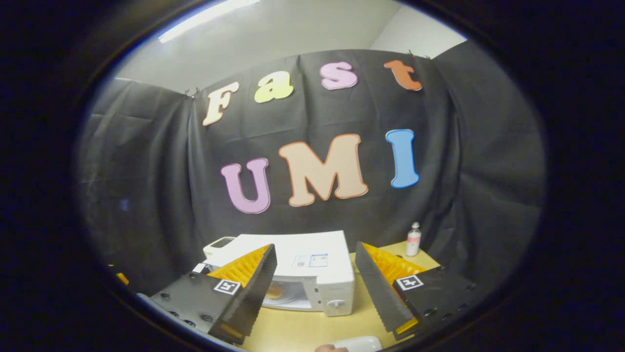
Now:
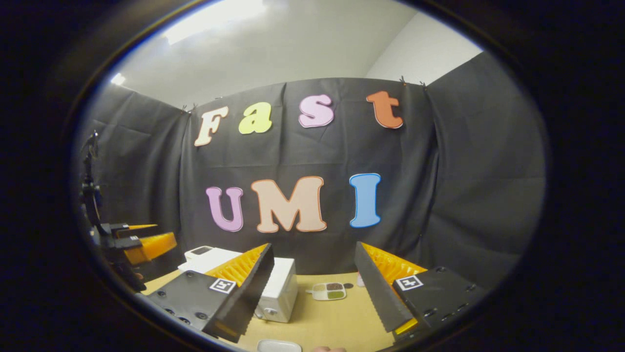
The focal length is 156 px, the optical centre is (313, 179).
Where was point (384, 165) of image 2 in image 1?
[413, 122]
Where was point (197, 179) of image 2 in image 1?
[209, 160]
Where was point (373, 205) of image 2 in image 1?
[411, 162]
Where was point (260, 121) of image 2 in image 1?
[280, 88]
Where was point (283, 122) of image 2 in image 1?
[306, 87]
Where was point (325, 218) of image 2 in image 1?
[365, 180]
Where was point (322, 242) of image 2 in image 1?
[365, 208]
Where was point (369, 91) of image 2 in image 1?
[384, 60]
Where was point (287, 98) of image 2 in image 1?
[305, 66]
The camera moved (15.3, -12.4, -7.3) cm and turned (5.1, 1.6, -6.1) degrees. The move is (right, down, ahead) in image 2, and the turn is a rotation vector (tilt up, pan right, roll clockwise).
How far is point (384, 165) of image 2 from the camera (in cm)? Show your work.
Match in image 1: (413, 122)
Lens distortion: too large to triangulate
Depth ≈ 71.3 cm
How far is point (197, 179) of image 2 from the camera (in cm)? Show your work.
Match in image 1: (209, 160)
Lens distortion: too large to triangulate
Depth ≈ 79.4 cm
